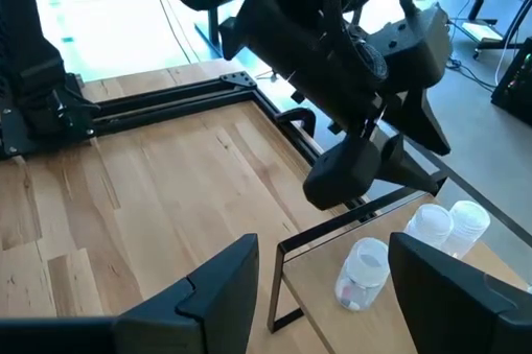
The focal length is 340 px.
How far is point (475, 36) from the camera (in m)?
3.059
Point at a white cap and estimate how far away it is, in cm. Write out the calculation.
Location: (368, 270)
Edge pixels: (367, 238), (367, 286)
Size in pixels = 286 − 238 = 48 px
Real size ≈ 3.5 cm
Depth = focal length × real size ÷ size in pixels = 340 × 3.5 ÷ 48 = 24.8 cm
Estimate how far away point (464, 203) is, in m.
0.290
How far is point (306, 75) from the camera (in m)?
0.257
